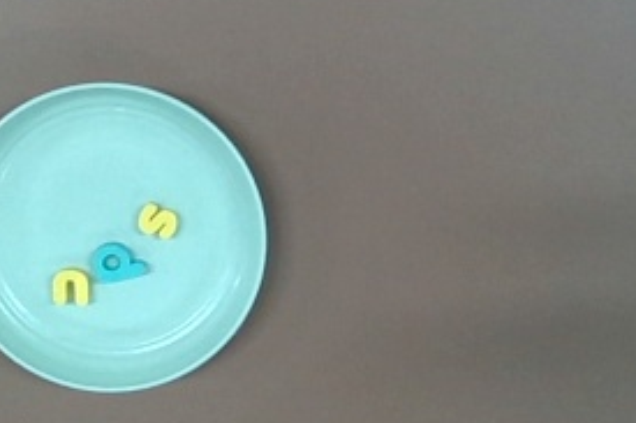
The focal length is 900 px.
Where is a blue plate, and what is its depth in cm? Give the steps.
Location: (56, 186)
Opposite edges: (107, 84), (107, 391)
Size in pixels = 391 - 84 = 307 px
Physical size ≈ 20.0 cm
Distance from the camera = focal length · physical size / size in pixels = 900 · 20.0 / 307 = 58.6 cm
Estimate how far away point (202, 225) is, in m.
0.576
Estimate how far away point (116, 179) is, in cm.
57.4
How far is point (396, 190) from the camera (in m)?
0.576
